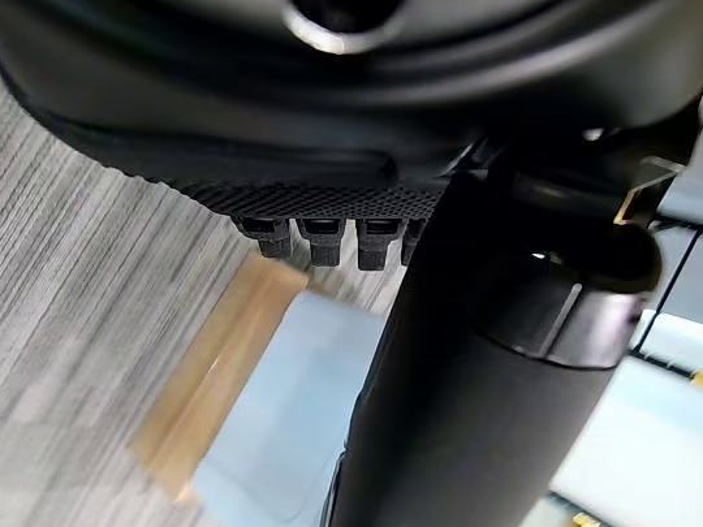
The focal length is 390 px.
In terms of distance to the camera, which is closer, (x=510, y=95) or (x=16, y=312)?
(x=510, y=95)

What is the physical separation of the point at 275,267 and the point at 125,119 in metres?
0.70

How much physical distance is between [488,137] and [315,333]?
2.032 feet

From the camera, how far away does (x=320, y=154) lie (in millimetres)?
67

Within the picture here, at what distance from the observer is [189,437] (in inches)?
27.86

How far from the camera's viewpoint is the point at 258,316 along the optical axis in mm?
726

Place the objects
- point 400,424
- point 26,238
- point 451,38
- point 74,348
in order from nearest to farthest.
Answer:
point 451,38 → point 400,424 → point 26,238 → point 74,348

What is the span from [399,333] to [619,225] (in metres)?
0.04

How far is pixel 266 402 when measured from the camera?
2.153 ft

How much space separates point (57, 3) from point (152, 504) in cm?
130.8

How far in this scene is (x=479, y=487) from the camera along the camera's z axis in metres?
0.07

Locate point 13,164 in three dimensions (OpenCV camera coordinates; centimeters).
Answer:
(-47.0, -13.6, 57.3)

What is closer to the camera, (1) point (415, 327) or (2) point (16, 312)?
(1) point (415, 327)

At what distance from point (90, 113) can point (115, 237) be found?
2.531ft

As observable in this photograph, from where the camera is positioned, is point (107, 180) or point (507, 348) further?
point (107, 180)

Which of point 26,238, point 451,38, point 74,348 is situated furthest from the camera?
point 74,348

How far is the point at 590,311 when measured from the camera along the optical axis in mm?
58

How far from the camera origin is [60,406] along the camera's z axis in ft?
2.45

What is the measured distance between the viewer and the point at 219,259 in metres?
0.87

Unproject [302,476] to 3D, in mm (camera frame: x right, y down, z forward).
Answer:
(-75, 329, 581)

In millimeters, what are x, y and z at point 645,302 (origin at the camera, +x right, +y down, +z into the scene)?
(45, 6, 60)

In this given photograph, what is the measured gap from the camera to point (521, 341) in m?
0.06

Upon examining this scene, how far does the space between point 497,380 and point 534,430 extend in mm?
12
